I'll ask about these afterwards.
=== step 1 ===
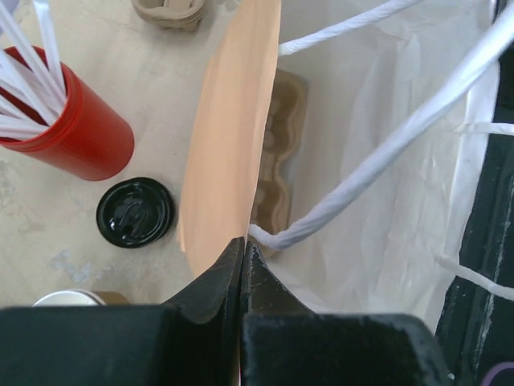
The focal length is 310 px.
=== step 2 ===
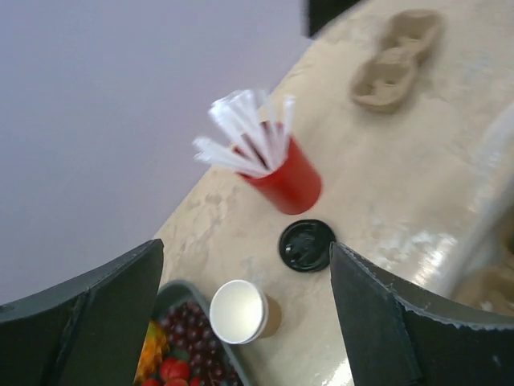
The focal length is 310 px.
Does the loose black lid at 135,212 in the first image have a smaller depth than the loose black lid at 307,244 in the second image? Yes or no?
Yes
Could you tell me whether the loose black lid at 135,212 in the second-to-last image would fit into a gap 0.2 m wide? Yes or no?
Yes
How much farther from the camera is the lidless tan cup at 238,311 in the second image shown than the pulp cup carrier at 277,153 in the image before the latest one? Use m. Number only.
0.193
